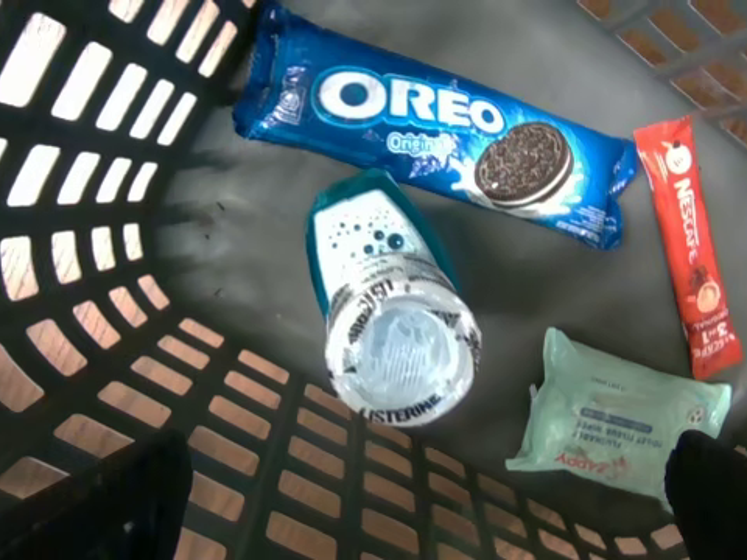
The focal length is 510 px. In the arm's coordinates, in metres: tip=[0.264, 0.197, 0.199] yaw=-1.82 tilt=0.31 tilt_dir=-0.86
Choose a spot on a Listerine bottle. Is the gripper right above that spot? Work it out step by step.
Listerine bottle: pixel (389, 336)
Spot straight below the gripper: (412, 435)
Offset right in the image ≈ -0.004 m
Offset up in the image ≈ 0.022 m
Image right, in the arm's axes = (cos(yaw), sin(yaw)) = (cos(-1.82), sin(-1.82)) = (-0.247, -0.969)
Image up, in the arm's axes = (-sin(yaw), cos(yaw)) = (0.969, -0.247)
Move = offset right · image right + offset up · image up = -0.004 · (-0.247, -0.969) + 0.022 · (0.969, -0.247) = (0.022, -0.002) m
Target = tip + move = (0.264, 0.197) + (0.022, -0.002) = (0.286, 0.195) m
Distance to move = √(0.022² + (-0.002)²) = 0.022 m
Lined up (within 0.02 m)? 0.022 ≥ 0.02, so no
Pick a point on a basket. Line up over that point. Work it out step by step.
Basket: pixel (220, 234)
Spot straight below the gripper: (412, 435)
Offset right in the image ≈ -0.071 m
Offset up in the image ≈ 0.022 m
Image right, in the arm's axes = (cos(yaw), sin(yaw)) = (cos(-1.82), sin(-1.82)) = (-0.247, -0.969)
Image up, in the arm's axes = (-sin(yaw), cos(yaw)) = (0.969, -0.247)
Move = offset right · image right + offset up · image up = -0.071 · (-0.247, -0.969) + 0.022 · (0.969, -0.247) = (0.039, 0.063) m
Target = tip + move = (0.264, 0.197) + (0.039, 0.063) = (0.303, 0.260) m
Distance to move = √(0.039² + 0.063²) = 0.074 m
Already lined up (within 0.02 m)? 0.074 ≥ 0.02, so no
